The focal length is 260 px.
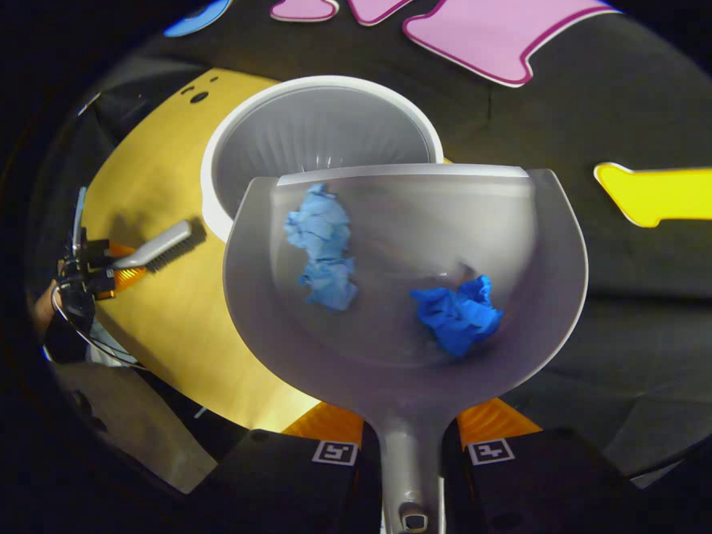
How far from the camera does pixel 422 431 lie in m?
0.08

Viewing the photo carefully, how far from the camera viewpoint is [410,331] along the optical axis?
156 mm

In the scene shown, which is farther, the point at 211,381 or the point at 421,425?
the point at 211,381

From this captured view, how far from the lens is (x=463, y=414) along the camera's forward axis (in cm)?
8.5

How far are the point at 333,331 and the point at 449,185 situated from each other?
0.439 feet

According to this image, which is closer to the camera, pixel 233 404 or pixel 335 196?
pixel 335 196

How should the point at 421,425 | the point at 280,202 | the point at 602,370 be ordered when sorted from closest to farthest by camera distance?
1. the point at 421,425
2. the point at 280,202
3. the point at 602,370

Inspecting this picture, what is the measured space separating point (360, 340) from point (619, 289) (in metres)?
0.70

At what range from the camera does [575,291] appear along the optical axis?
0.333 ft

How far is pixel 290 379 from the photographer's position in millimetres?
112

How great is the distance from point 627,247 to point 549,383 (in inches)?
20.60

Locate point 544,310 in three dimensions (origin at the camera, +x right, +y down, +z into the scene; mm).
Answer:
(108, 30, 119)

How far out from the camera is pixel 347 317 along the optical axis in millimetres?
166

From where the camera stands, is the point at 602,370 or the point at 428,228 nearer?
the point at 428,228

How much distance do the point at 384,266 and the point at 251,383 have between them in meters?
0.43

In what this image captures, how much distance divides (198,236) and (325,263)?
0.40 m

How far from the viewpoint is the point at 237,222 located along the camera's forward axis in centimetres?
15.4

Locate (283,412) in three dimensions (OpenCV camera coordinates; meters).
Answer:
(-0.164, 0.330, 0.435)

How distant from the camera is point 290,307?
0.17m

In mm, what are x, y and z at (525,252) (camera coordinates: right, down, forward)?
(114, -12, 146)

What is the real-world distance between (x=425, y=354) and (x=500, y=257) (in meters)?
0.09

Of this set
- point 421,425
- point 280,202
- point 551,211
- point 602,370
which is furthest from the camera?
point 602,370

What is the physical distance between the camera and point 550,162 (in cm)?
25.3
